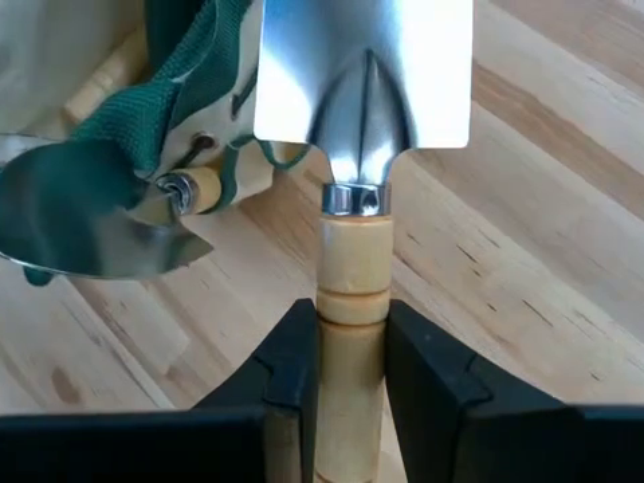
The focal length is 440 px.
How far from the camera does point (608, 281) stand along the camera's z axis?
21.1cm

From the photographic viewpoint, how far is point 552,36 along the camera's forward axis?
21.8 cm

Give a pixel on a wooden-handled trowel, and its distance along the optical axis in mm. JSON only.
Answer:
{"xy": [361, 121], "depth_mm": 86}

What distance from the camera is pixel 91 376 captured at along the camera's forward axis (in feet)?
1.03

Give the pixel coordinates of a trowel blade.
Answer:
(78, 230)

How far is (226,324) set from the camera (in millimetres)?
278

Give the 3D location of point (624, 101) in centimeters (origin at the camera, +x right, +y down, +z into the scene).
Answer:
(14.4, -6.7, 20.8)

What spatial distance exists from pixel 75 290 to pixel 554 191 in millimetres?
322

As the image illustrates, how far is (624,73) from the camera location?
0.21 m

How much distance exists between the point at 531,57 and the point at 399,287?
137 mm

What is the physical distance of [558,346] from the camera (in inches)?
8.57

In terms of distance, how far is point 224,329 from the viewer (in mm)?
278

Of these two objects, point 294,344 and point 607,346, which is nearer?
point 294,344

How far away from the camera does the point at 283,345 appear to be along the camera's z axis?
0.08 meters

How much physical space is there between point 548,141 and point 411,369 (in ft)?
0.61

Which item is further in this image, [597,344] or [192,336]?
[192,336]

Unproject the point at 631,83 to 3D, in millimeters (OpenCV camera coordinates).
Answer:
(146, -75, 207)

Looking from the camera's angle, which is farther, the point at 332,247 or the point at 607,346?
the point at 607,346

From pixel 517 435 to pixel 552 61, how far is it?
0.22m
